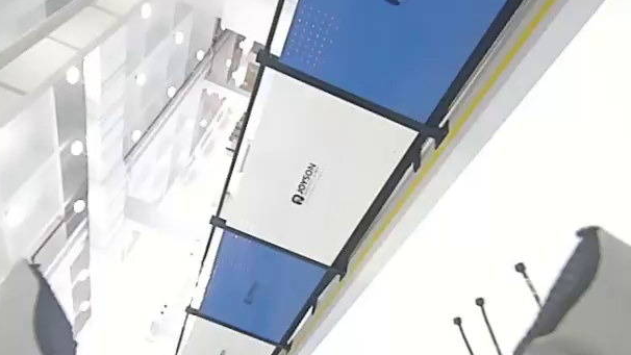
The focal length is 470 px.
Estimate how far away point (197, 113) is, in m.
8.33
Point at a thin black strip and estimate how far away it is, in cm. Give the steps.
Pixel: (269, 58)
Edges: (257, 54), (436, 135)
Size in pixels = sqrt((436 - 257)**2 + (135 - 54)**2) = 196 px
Real size ~ 110.1 cm
Depth = focal length * real size / size in pixels = 470 * 110.1 / 196 = 264.0 cm
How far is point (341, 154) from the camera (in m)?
2.90
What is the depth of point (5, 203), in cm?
761.0
